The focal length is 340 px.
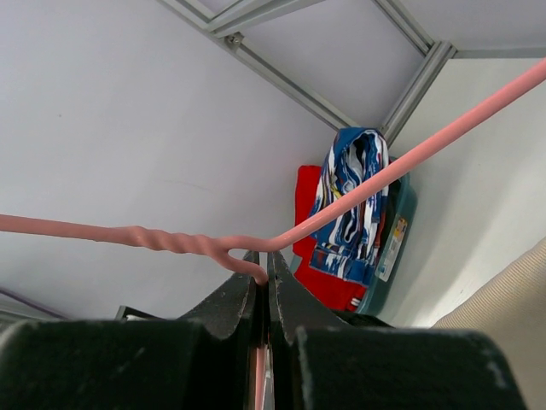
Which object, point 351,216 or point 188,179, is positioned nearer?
point 351,216

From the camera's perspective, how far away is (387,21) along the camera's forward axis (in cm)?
77.3

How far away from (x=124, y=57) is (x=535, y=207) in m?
0.747

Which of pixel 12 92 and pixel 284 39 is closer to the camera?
pixel 12 92

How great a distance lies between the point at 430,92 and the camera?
30.88 inches

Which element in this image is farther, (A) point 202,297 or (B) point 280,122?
(A) point 202,297

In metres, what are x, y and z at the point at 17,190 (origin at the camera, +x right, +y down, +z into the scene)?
(-0.501, -0.035, 0.648)

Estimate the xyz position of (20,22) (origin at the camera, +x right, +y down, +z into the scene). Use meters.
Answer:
(-0.424, -0.310, 0.555)

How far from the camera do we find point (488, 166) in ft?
1.952

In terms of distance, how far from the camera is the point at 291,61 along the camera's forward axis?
28.57 inches

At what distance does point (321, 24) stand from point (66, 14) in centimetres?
49.0

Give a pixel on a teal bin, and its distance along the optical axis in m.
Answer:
(397, 226), 0.628 m

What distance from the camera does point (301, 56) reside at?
2.397 ft

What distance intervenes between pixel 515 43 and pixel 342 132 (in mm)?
404

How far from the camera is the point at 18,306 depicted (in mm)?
719

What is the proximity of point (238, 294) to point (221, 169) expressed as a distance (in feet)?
2.287

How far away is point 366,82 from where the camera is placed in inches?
31.94

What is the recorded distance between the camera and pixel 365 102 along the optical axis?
829 mm
